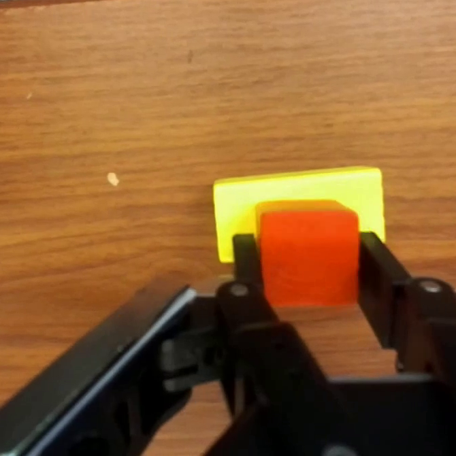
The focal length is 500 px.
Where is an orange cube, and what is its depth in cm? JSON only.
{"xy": [310, 258], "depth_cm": 15.7}
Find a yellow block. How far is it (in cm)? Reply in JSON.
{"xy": [298, 184], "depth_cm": 17.6}
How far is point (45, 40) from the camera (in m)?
0.199
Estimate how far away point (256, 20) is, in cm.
19.7
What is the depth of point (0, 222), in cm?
20.9
